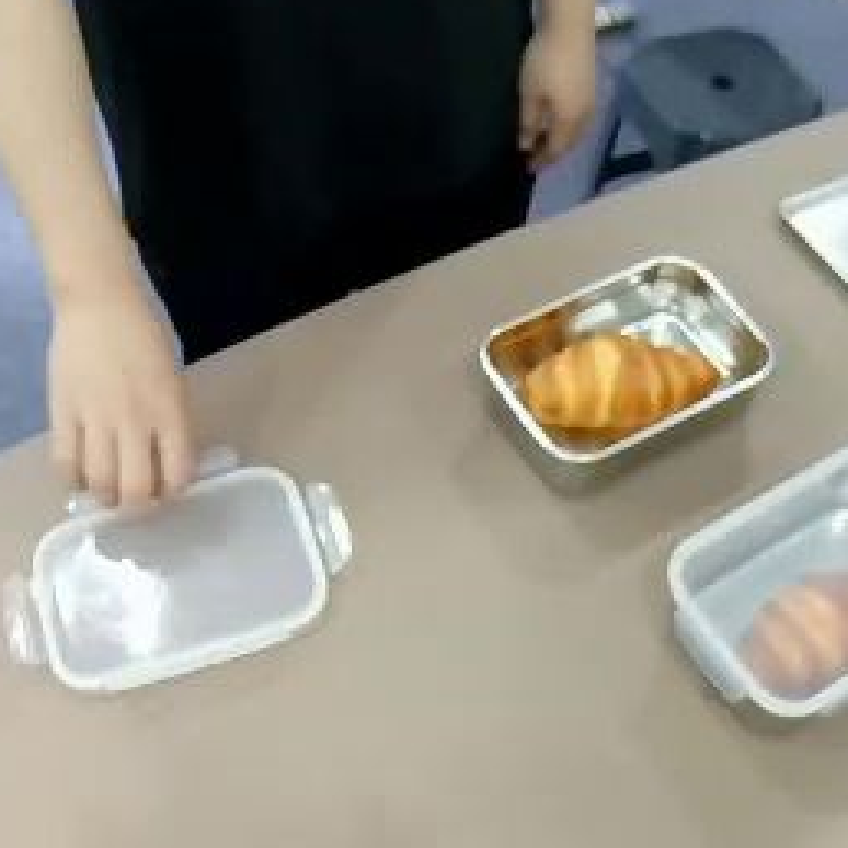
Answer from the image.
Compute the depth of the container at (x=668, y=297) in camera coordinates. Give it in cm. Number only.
85.9

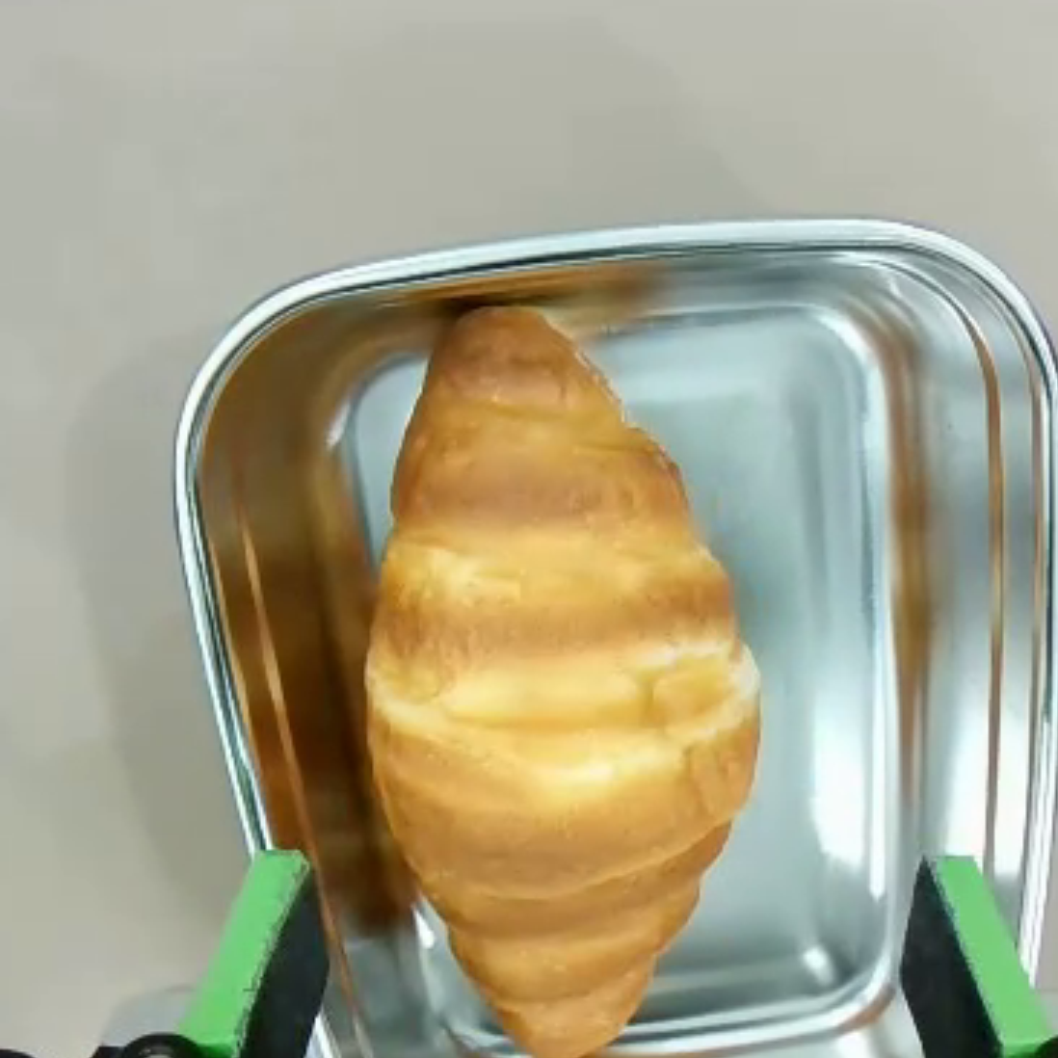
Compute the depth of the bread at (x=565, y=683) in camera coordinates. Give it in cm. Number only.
16.0

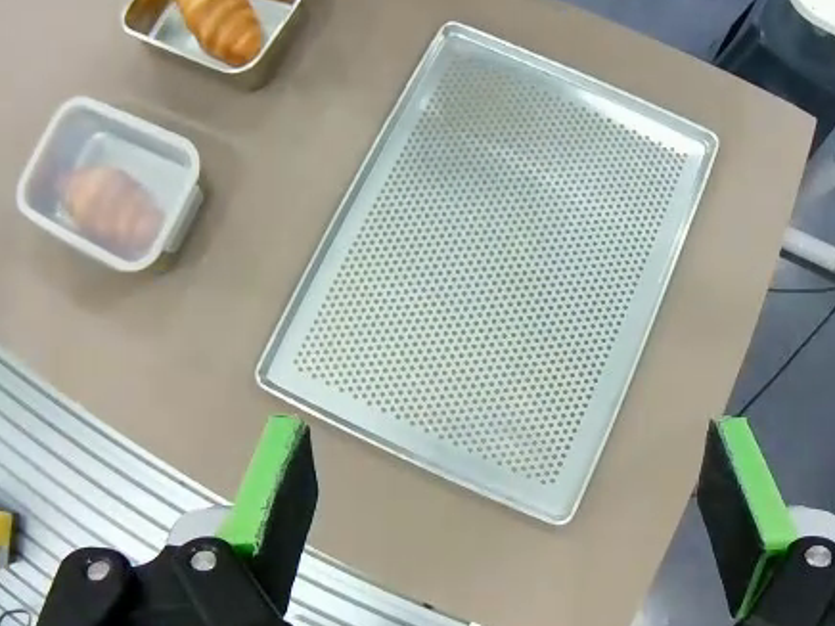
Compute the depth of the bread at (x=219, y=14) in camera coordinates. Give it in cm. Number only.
63.9

